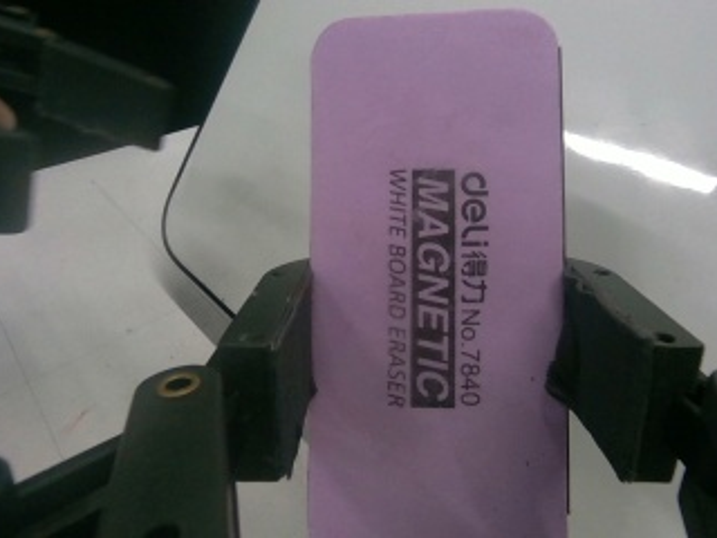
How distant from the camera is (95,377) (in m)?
0.249

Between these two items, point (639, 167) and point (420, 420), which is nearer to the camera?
point (420, 420)

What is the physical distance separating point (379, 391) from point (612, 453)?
43mm

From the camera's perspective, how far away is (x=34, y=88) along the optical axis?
0.558 feet

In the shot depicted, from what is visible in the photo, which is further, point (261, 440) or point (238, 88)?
point (238, 88)

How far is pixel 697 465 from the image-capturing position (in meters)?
0.063

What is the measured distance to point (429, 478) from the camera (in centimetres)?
9.5

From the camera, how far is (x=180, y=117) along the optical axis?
0.500 metres

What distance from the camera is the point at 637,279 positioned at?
13.5cm

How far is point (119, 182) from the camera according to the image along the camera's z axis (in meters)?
0.413

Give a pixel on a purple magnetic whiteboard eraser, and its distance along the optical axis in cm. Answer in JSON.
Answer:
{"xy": [438, 256], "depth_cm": 9.5}

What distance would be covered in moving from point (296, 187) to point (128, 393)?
0.128 m

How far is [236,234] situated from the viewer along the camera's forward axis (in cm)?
24.9

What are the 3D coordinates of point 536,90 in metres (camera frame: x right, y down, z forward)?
(0.034, -0.034, 0.091)

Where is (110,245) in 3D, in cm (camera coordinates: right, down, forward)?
(-16.7, -1.6, 34.2)

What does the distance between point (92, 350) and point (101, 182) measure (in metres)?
0.201

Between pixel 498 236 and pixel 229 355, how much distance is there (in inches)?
2.13

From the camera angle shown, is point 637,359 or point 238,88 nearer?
point 637,359
